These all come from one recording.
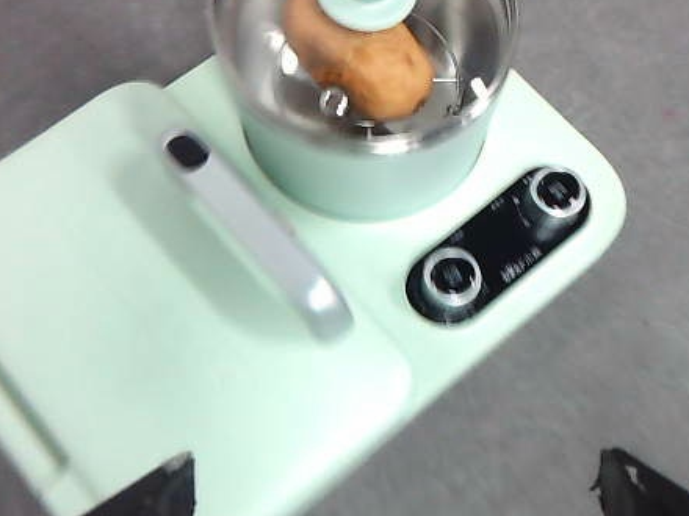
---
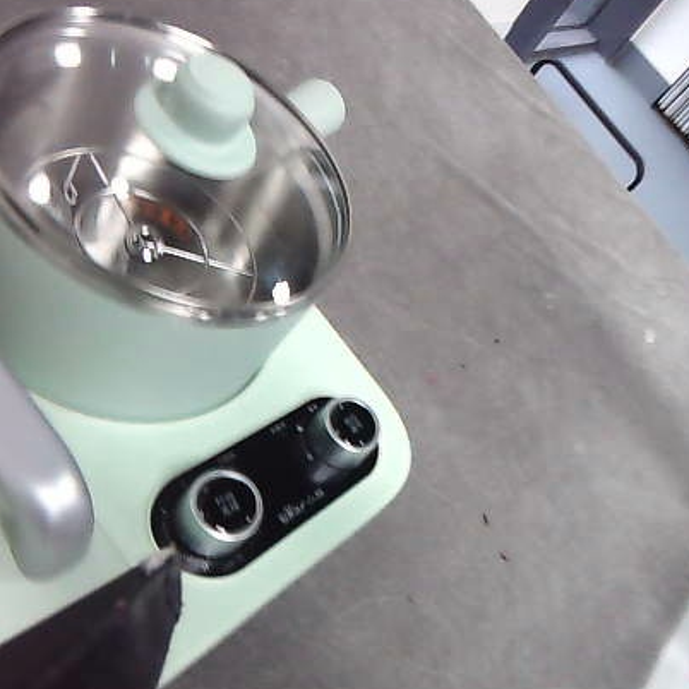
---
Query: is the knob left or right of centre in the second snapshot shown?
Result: left
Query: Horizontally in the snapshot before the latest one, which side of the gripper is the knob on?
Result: right
